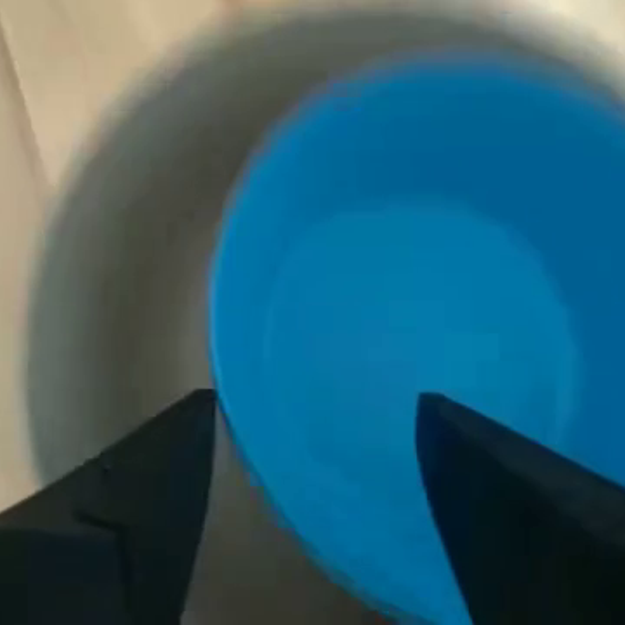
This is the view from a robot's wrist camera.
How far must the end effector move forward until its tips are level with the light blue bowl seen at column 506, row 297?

0.036 m

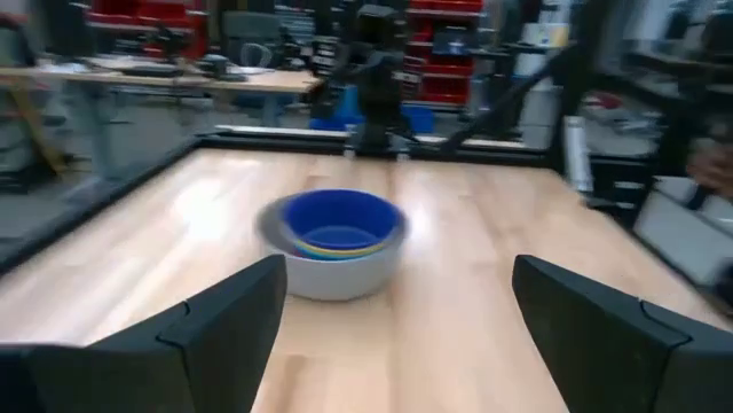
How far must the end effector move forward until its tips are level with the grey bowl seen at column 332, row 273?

0.196 m

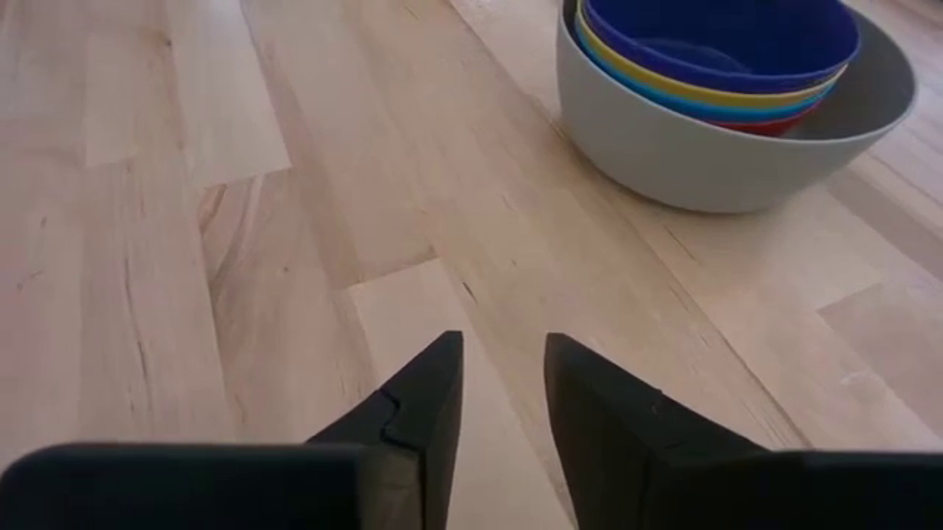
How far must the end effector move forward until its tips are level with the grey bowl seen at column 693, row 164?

0.116 m

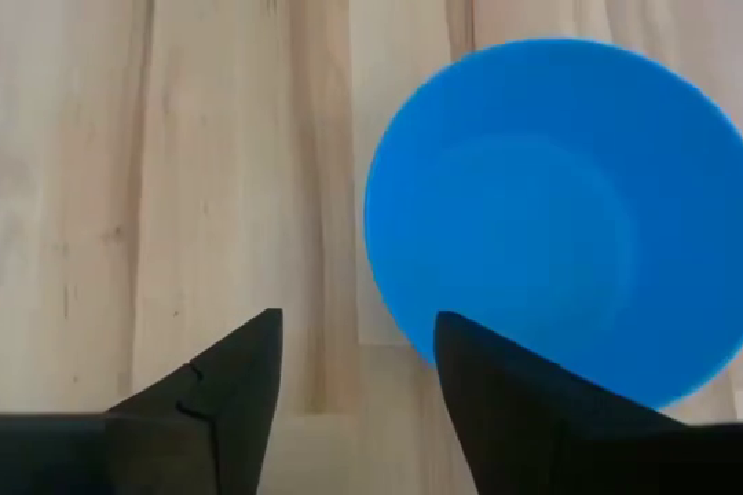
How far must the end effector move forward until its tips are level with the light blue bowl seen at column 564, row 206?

0.080 m

